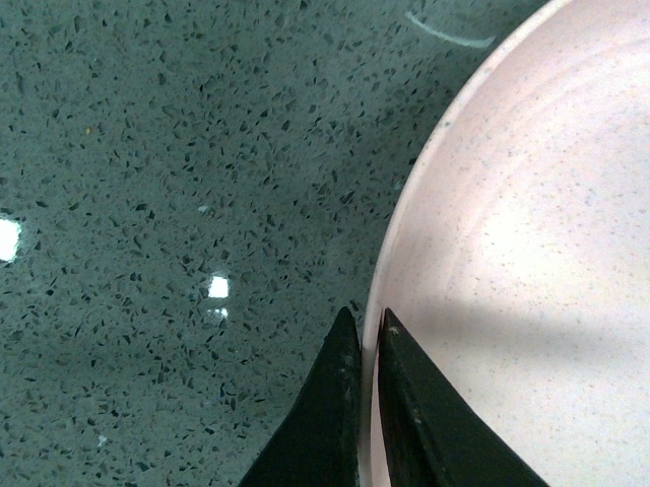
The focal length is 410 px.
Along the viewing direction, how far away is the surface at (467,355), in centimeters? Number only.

11.8

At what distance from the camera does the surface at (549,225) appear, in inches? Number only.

4.6

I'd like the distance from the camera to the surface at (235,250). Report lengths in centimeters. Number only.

11.2

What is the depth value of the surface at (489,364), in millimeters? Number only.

119

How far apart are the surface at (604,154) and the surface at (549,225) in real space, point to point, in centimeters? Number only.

2.6

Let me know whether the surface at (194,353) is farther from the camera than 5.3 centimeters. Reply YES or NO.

YES

